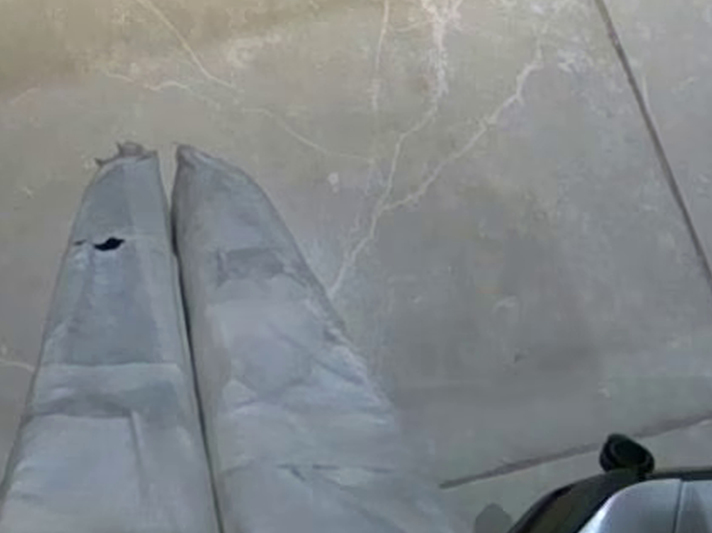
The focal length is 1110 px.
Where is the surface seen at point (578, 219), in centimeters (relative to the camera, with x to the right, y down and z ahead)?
(13.7, -3.0, 77.5)

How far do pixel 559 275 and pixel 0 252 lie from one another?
0.360 meters

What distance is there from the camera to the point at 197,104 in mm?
733

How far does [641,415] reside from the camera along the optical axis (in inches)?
29.62

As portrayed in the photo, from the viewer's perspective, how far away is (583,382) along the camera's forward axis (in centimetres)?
74.9

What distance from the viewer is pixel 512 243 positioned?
761mm

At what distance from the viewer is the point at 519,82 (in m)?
0.789

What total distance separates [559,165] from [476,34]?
105mm

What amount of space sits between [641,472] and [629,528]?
0.024 m

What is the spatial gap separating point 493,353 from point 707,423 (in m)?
0.136

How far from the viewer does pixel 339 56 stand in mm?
764

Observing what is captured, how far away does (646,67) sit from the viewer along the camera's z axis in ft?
2.667

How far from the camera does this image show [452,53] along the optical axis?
784 millimetres

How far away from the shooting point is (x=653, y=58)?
81.5cm

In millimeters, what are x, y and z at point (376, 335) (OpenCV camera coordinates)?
(9, 45, 724)

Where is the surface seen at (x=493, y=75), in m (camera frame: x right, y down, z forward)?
(0.087, -0.128, 0.786)
